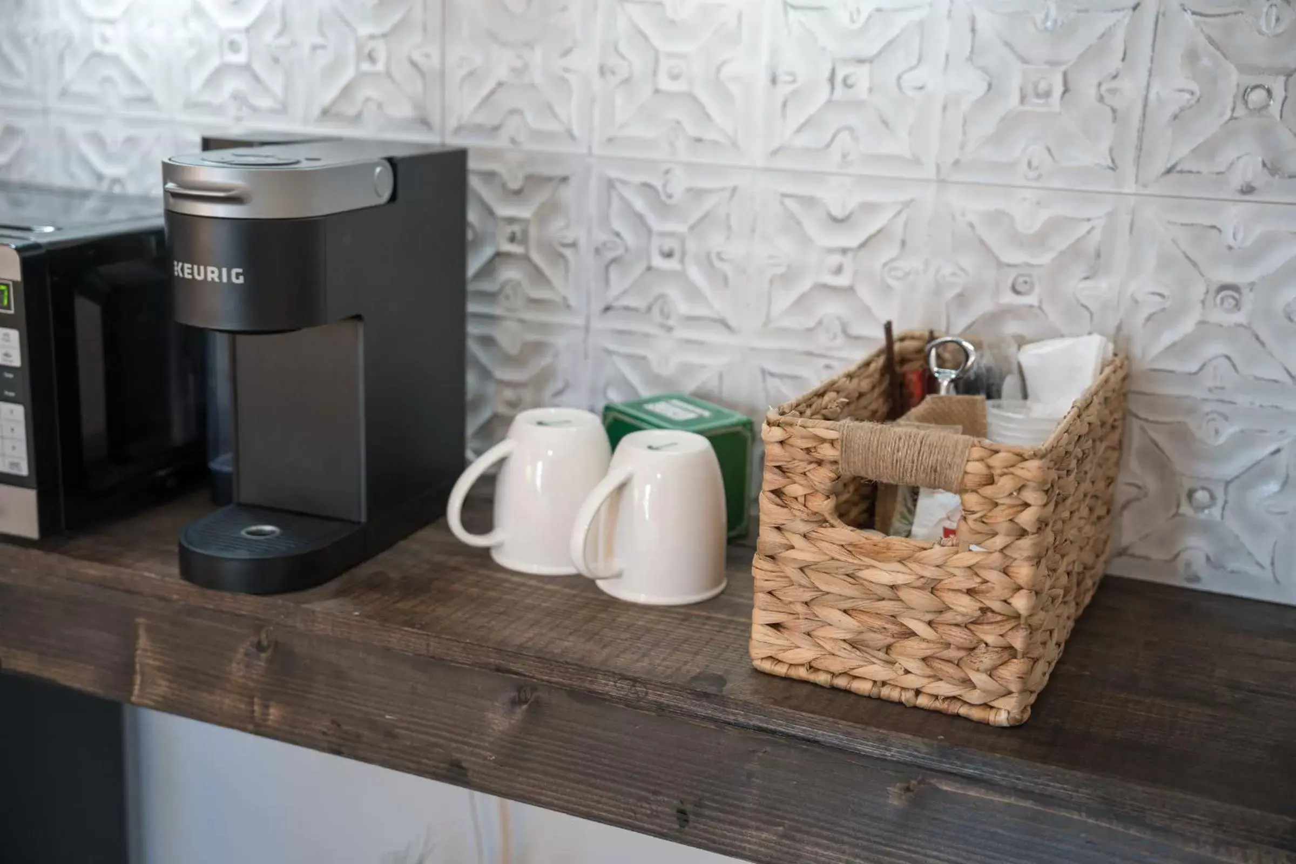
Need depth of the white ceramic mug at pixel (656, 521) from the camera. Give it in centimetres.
134.8 centimetres
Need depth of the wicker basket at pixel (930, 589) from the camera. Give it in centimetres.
120.7 centimetres
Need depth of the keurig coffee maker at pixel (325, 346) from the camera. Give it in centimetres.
138.9 centimetres
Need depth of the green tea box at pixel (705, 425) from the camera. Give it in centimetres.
144.0 centimetres
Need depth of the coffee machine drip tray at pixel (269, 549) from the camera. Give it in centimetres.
135.9 centimetres
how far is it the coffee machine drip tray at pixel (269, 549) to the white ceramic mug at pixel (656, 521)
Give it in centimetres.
26.2 centimetres
